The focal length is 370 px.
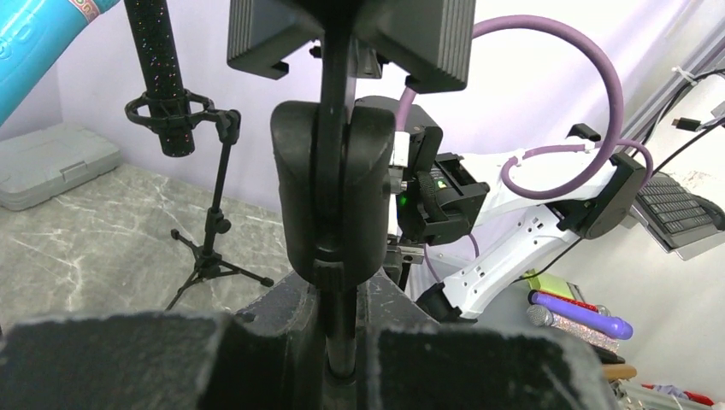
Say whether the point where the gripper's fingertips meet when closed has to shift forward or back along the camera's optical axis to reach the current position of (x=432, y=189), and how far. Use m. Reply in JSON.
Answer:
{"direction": "forward", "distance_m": 0.167}

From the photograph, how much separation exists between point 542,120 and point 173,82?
0.612m

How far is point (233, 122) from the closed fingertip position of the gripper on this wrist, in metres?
0.325

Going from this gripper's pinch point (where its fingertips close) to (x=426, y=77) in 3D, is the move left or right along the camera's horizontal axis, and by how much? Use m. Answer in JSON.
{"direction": "right", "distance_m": 0.020}

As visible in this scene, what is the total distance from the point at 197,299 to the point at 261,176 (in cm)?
30.2

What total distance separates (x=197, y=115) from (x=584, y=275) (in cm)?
111.3

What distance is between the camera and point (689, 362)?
4.745ft

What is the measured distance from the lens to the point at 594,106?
66.6 cm

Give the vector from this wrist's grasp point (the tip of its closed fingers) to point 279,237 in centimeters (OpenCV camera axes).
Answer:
(-15.8, 4.2, 59.2)

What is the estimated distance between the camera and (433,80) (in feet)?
0.270

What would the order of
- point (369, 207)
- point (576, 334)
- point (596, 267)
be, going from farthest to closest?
point (596, 267) > point (576, 334) > point (369, 207)

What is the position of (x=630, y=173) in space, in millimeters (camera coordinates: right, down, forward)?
(297, -37, 404)

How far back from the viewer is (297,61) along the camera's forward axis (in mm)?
637

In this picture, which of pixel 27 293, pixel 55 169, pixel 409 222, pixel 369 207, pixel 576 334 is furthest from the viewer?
pixel 576 334

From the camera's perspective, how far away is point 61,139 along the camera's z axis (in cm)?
65.2

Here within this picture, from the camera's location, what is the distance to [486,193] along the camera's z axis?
345 mm

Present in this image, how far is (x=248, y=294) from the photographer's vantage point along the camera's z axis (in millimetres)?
613

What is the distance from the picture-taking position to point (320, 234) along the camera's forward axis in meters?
0.081

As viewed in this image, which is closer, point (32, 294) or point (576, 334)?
point (32, 294)

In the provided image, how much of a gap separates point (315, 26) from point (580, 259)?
1181 millimetres

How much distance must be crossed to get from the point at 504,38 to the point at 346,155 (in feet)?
2.079

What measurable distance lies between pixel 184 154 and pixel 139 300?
238 millimetres

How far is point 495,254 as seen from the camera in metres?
0.529

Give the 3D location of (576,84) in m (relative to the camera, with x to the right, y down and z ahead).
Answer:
(0.378, -0.217, 0.643)

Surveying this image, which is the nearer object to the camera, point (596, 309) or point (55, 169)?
point (55, 169)

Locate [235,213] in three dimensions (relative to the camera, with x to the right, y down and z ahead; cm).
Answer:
(-25.4, 1.2, 74.4)
